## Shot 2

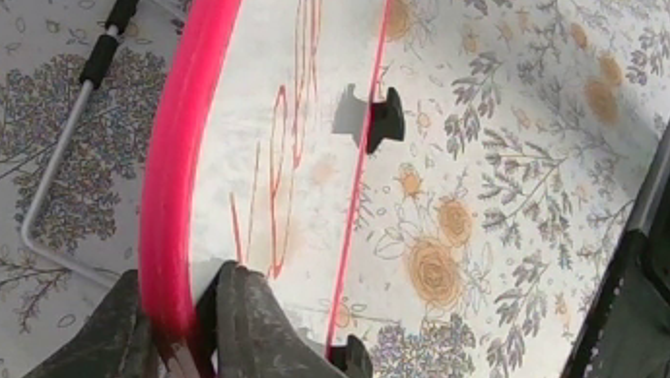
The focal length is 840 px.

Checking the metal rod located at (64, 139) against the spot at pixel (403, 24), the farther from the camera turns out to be the spot at pixel (403, 24).
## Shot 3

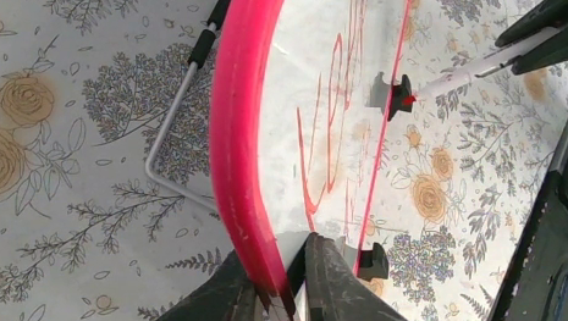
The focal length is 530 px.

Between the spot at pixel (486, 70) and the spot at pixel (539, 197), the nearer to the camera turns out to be the spot at pixel (486, 70).
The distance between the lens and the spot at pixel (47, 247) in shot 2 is 33.8 cm.
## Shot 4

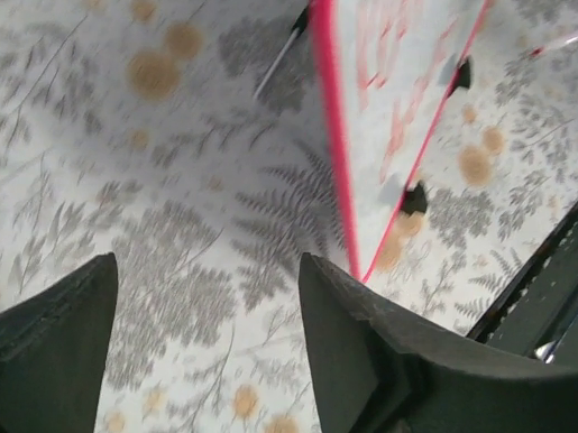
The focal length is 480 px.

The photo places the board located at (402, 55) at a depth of 26.5 cm.
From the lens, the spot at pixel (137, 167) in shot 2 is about 38.1 cm away.
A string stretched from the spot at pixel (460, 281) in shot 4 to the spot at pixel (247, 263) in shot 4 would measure 21.5 cm.
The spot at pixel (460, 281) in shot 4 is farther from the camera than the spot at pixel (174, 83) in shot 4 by 11.1 cm.
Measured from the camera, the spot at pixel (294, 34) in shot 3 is 11.6 cm away.
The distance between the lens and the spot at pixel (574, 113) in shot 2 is 64.2 cm.
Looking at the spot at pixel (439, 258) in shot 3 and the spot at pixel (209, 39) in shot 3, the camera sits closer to the spot at pixel (209, 39) in shot 3.
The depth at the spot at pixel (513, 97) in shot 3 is 56.8 cm.
